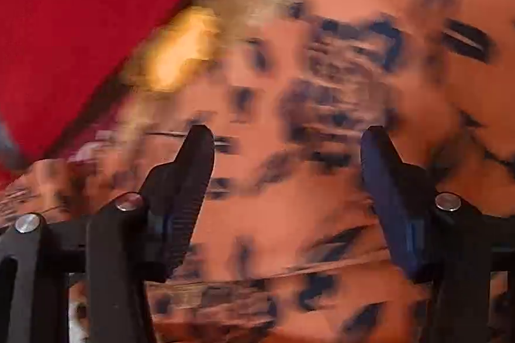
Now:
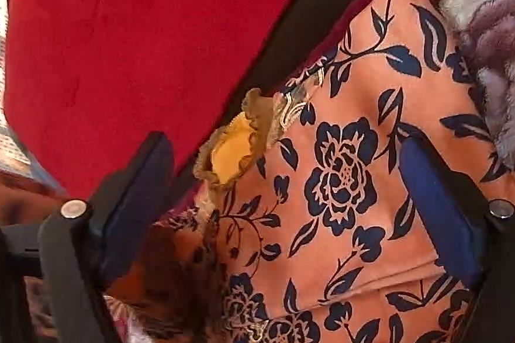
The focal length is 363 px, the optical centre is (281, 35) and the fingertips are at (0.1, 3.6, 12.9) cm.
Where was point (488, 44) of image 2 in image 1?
out of view
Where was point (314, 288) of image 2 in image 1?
[283, 247]
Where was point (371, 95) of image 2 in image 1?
out of view
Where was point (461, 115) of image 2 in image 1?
out of view
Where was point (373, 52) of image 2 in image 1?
out of view
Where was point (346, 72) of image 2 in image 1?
out of view
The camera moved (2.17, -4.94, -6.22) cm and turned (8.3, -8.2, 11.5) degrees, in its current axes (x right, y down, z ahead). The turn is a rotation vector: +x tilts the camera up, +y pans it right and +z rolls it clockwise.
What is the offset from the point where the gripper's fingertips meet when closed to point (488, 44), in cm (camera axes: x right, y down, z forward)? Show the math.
Same point in image 1: out of view, so can't triangulate
Estimated depth ~ 18.2 cm
Right of the camera ~ 11.8 cm
Down from the camera ~ 0.5 cm
Offset = (right, down, depth) - fingertips = (11.8, 0.5, 18.2) - (0.1, 3.6, 12.9) = (11.7, -3.1, 5.3) cm
Between the fingers? no
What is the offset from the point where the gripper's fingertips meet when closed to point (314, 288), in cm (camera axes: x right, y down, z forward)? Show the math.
Same point in image 1: (283, 247)
Lens distortion: significant, but it mostly cancels in the depth
With the camera's turn undone = (283, 247) rotated by (-8.3, 8.2, -11.5) degrees = (392, 319)
Disparity in x = 392 - 314 = 78 px
Pixels from centre = 392 - 281 = 111 px
Depth = (focal length * move right - pixels from centre * move ahead) / disparity = (363 * 2.17 - 111 * (-6.22)) / 78 = (787.71 - (-690.42)) / 78 = 1478.13 / 78 = 19.0 cm
Right of the camera ~ 2.1 cm
Down from the camera ~ 16.3 cm
Offset = (right, down, depth) - fingertips = (2.1, 16.3, 19.0) - (0.1, 3.6, 12.9) = (2.0, 12.7, 6.1) cm
Between the fingers? no
